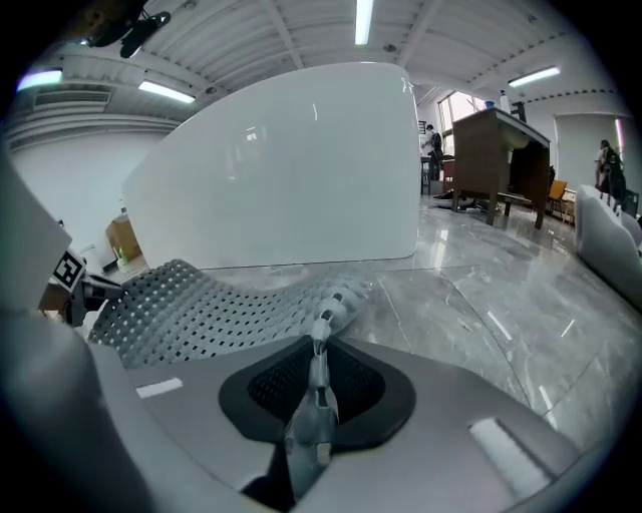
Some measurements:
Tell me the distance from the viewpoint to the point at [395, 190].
342 millimeters
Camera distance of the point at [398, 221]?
375 millimeters
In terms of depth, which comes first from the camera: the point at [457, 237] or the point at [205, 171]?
the point at [205, 171]
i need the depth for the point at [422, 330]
206 millimeters
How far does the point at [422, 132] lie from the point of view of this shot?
3239 millimeters
